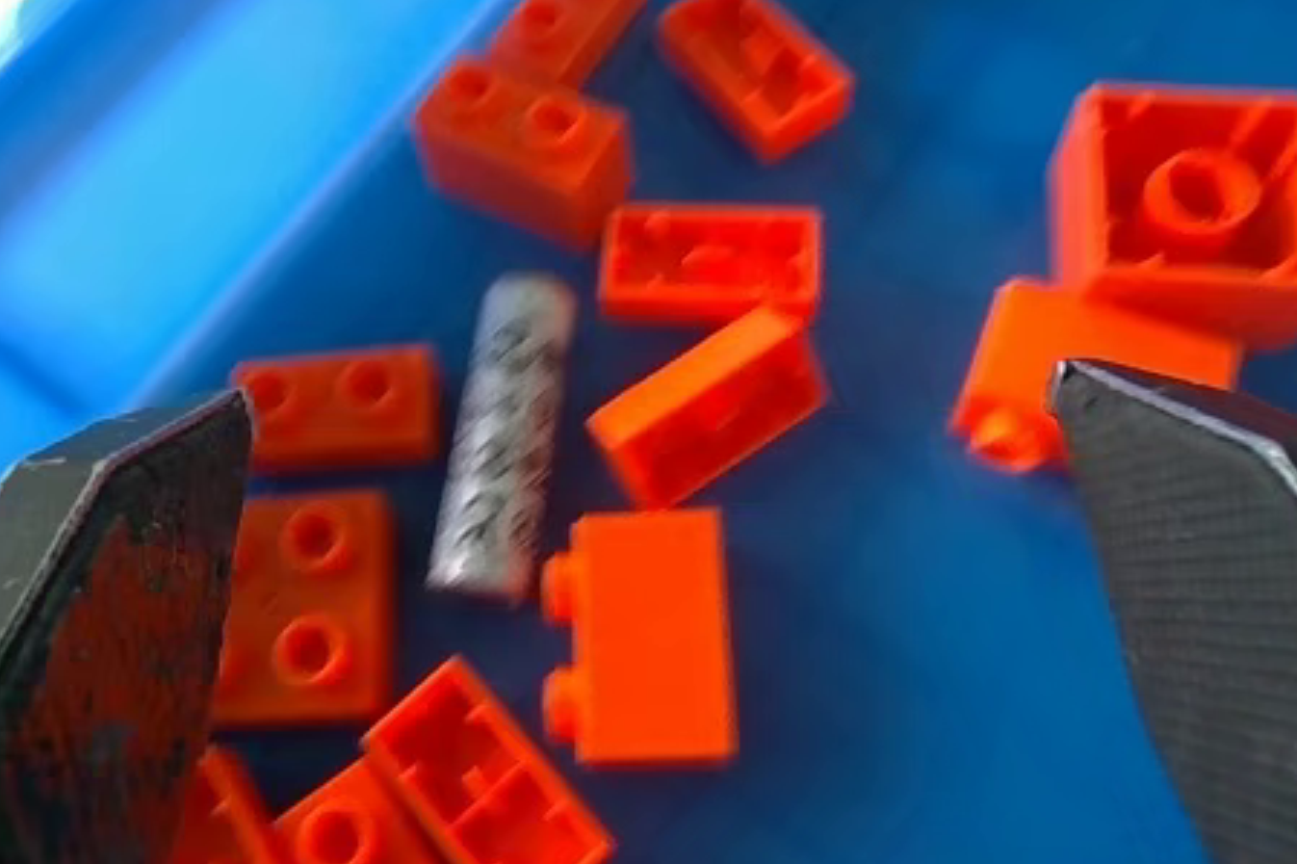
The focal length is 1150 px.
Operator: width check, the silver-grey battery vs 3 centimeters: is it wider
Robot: No.
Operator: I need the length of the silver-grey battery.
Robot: Approx. 4.6 centimeters.
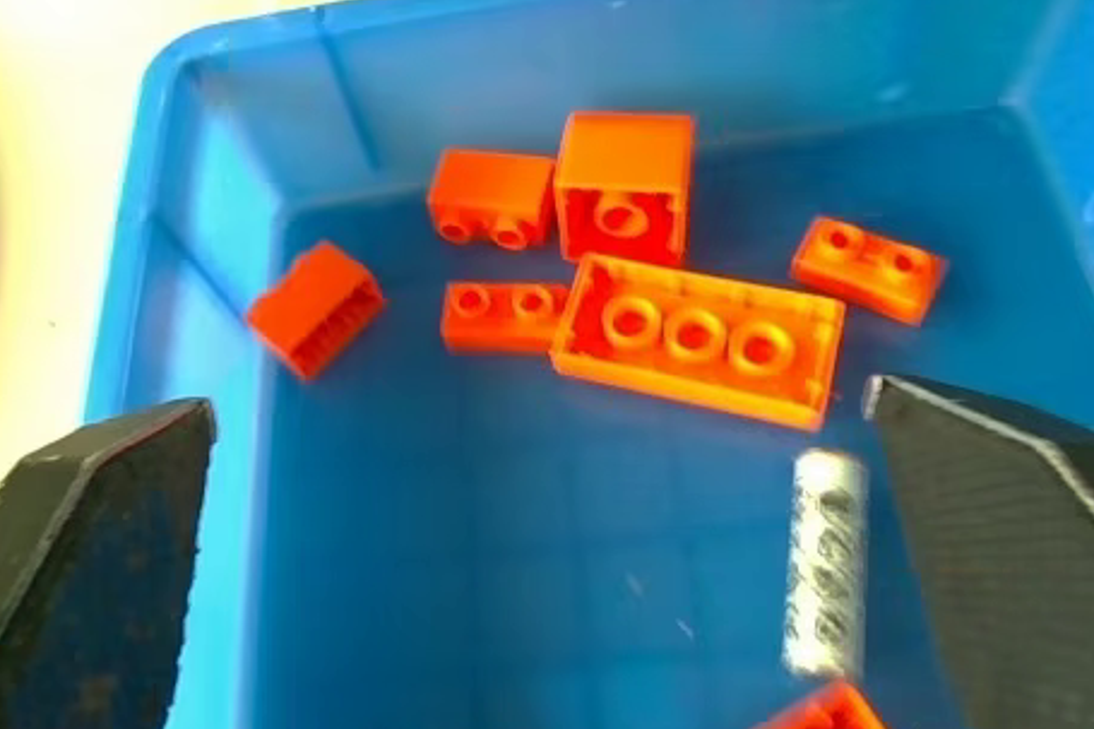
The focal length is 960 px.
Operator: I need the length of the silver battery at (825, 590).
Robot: Approx. 4.5 centimeters.
